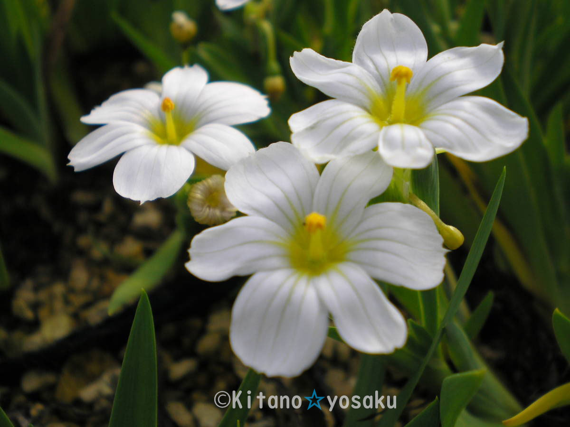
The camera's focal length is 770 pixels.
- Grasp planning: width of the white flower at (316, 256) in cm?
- 1.9 centimeters
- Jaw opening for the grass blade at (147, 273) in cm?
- 0.3 centimeters
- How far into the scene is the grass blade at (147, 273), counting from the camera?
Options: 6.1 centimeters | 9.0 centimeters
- 9.0 centimeters
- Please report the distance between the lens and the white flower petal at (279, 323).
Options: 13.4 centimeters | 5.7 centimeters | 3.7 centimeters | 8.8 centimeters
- 5.7 centimeters
